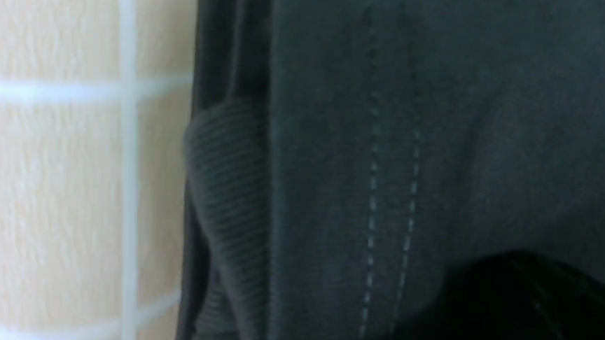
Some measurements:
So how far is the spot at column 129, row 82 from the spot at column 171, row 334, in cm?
Best guess: 4.4 centimetres.
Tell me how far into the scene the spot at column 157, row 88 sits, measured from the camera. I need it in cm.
Approximately 9.6 centimetres.
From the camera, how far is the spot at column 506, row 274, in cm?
Roughly 9.6 centimetres.
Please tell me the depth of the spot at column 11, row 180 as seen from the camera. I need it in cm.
It's about 9.2 centimetres away.
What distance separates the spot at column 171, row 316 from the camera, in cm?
The camera is 10.8 centimetres from the spot at column 171, row 316.
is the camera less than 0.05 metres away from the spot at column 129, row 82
no
